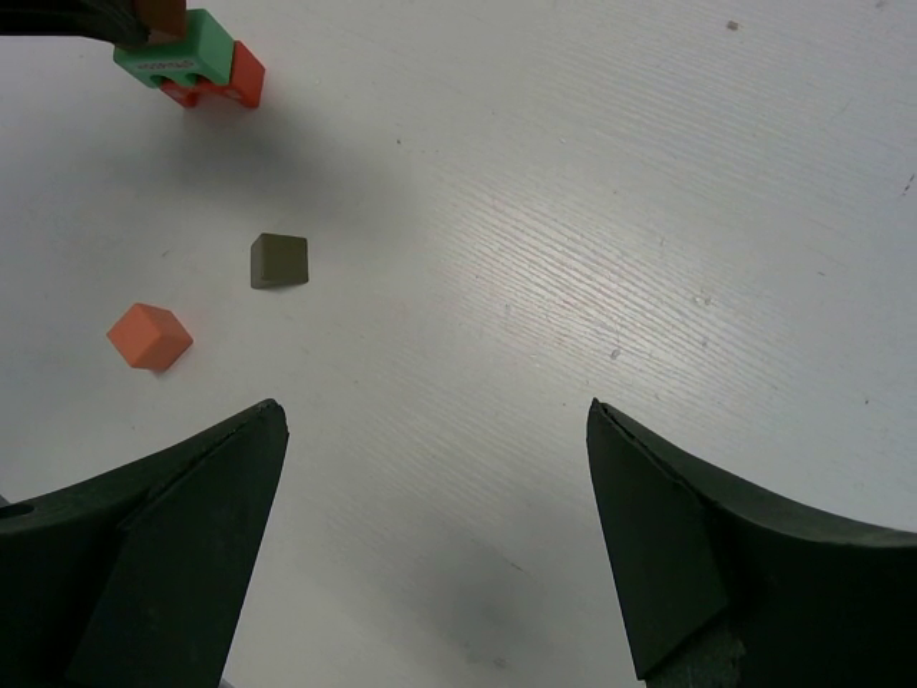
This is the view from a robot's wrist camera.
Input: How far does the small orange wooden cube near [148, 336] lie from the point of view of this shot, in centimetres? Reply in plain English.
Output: The small orange wooden cube near [148, 336] is at a depth of 33.8 cm.
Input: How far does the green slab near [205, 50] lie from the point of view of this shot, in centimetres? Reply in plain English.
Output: The green slab near [205, 50] is at a depth of 32.1 cm.
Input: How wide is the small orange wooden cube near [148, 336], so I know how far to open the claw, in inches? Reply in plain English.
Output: The estimated width of the small orange wooden cube near [148, 336] is 1.6 in.
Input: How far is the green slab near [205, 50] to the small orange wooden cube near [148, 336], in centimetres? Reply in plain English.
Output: In the real scene, the green slab near [205, 50] and the small orange wooden cube near [148, 336] are separated by 17.1 cm, point to point.
